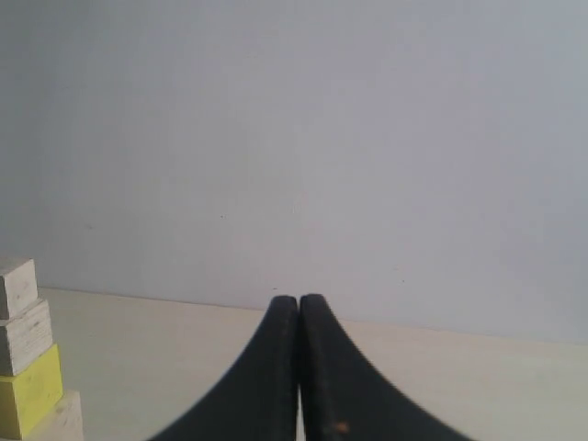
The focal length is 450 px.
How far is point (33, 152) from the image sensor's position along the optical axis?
2.540 ft

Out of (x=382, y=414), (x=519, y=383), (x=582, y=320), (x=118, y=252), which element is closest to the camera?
(x=382, y=414)

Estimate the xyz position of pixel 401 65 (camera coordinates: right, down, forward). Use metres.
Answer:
(0.156, -0.196, 0.649)

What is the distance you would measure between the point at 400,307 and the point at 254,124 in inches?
15.03

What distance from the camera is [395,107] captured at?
66.6cm

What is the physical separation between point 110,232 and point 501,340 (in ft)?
2.21

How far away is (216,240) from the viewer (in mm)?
768

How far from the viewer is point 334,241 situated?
29.01 inches

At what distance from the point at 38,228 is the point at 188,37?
437mm

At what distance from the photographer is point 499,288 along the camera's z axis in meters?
0.72

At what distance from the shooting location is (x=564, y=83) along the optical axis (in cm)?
62.5

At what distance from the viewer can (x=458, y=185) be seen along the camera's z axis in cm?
68.3

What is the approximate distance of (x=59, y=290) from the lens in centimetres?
83.3

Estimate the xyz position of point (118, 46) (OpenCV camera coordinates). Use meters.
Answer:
(-0.269, -0.242, 0.703)

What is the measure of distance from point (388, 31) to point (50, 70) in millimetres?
528

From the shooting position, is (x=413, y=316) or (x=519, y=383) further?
(x=413, y=316)

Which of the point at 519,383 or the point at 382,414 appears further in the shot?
the point at 519,383

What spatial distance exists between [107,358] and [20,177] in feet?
1.20

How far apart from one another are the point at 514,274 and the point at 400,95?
1.084ft

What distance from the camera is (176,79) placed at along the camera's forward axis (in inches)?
27.67

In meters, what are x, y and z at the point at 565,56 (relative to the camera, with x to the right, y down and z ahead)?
(0.368, -0.198, 0.616)

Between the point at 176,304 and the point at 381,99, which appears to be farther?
the point at 176,304

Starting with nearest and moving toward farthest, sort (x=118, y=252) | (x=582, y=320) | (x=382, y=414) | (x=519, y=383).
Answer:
(x=382, y=414), (x=519, y=383), (x=582, y=320), (x=118, y=252)
